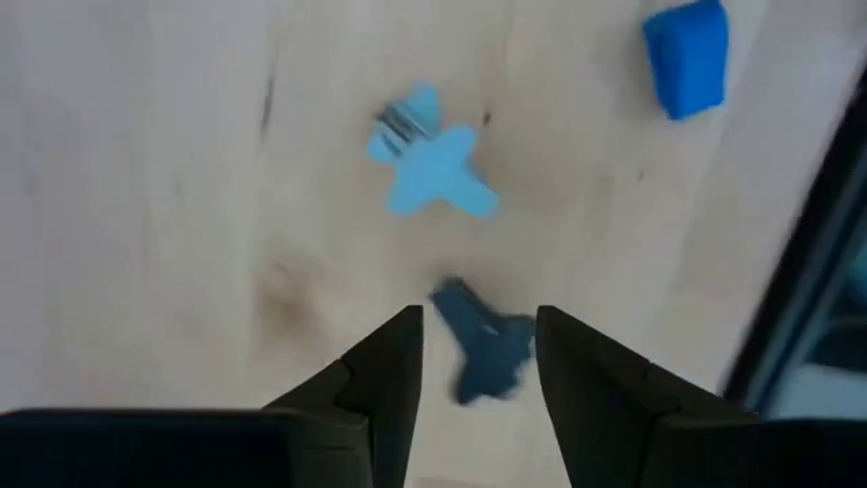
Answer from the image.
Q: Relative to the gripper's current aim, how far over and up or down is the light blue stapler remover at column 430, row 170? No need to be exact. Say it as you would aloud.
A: left one inch / up one inch
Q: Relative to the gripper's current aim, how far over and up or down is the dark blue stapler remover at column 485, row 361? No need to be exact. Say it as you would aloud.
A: right zero inches / down two inches
